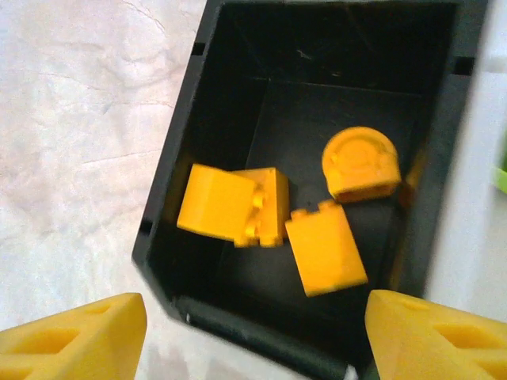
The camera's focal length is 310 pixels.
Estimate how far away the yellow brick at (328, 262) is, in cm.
15.5
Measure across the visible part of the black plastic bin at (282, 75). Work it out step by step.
Actual size: about 11.7 cm
Edges: (167, 137), (441, 199)
Size in the image = sqrt((441 - 167)^2 + (199 - 137)^2) = 281 px
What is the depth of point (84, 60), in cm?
29.7
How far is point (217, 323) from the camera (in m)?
0.17
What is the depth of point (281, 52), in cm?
17.9
